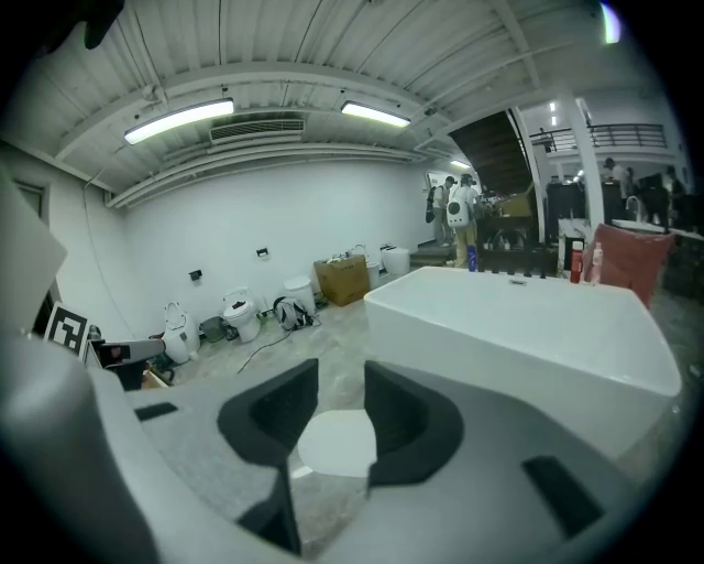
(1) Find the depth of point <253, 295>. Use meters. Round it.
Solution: 2.57 m
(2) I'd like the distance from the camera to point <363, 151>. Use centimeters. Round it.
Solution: 275 cm
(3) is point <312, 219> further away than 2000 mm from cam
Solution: yes
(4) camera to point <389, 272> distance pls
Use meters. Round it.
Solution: 3.48 m
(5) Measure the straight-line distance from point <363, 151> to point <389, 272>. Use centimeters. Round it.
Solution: 252 cm
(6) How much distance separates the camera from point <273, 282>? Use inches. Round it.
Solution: 106 in
